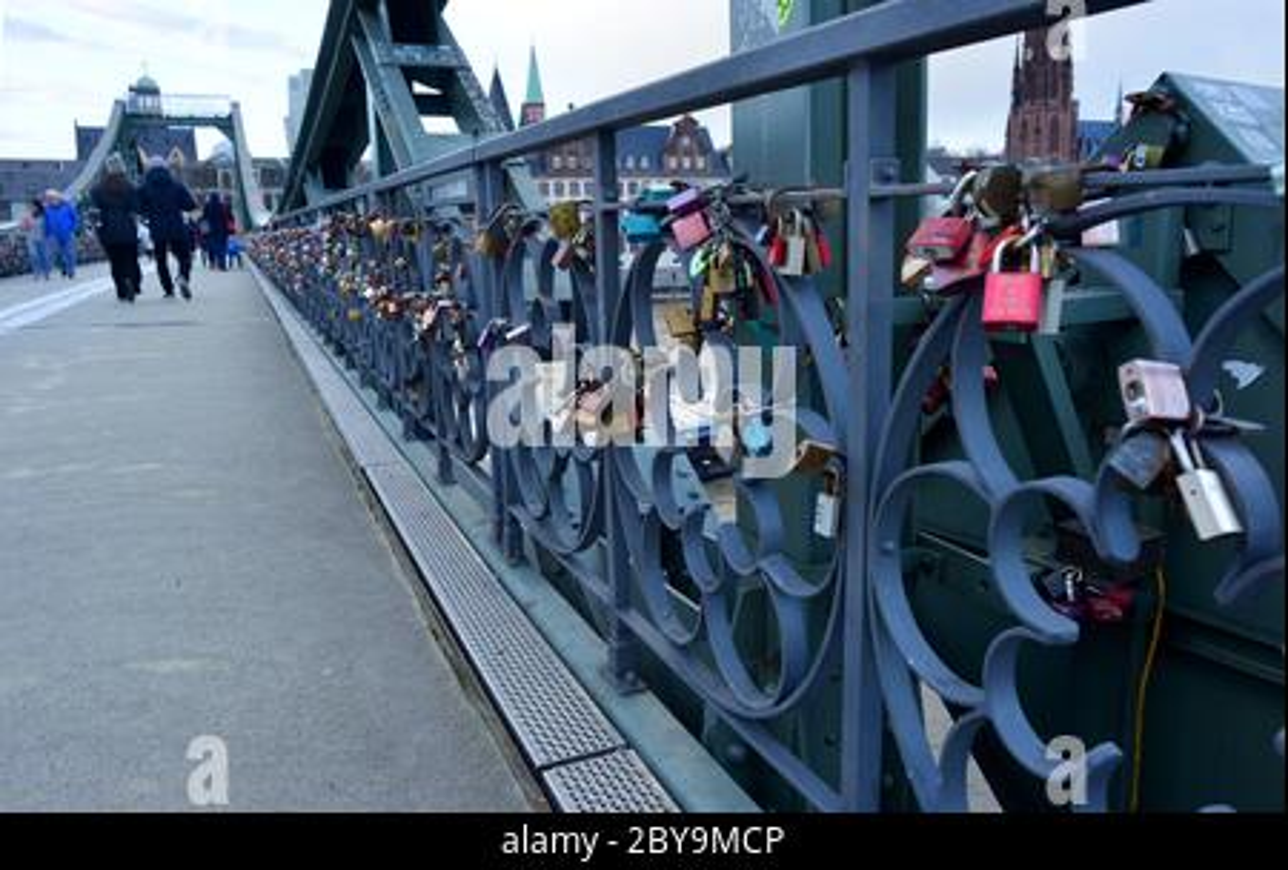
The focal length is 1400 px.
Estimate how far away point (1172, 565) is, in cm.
192.6
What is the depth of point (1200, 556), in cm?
188.0
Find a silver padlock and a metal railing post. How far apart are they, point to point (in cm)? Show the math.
Silver padlock: at (1203, 493), depth ≈ 122.7 cm
Metal railing post: at (865, 404), depth ≈ 164.5 cm
Gap across the image ≈ 24.6 cm
Depth gap = 164.5 - 122.7 = 41.8 cm
Distance = √(gap across the image² + depth gap²) = √(24.6² + 41.8²) = 48.5 cm
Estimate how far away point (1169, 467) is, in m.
1.268
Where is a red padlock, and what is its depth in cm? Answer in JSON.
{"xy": [1014, 296], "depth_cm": 137.1}
